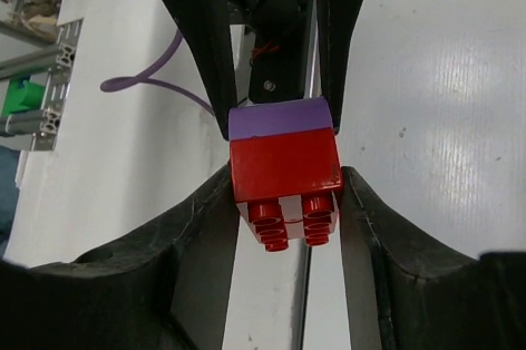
At its longest, the purple brick at (298, 116) measures roughly 3.1 cm.
The camera is separated from the purple brick at (298, 116) by 13.3 cm.
